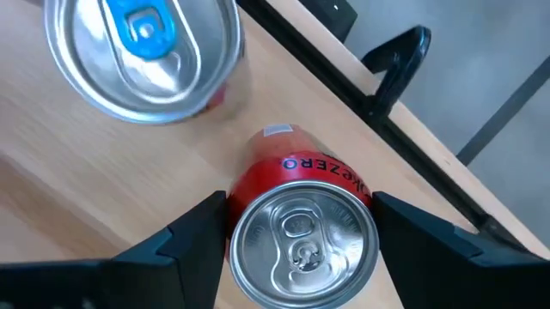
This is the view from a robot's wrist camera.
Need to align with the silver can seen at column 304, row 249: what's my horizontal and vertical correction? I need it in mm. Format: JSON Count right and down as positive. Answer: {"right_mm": -2, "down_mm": 13}
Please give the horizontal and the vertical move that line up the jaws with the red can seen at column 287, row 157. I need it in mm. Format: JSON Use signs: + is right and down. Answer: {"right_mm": -8, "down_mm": -18}
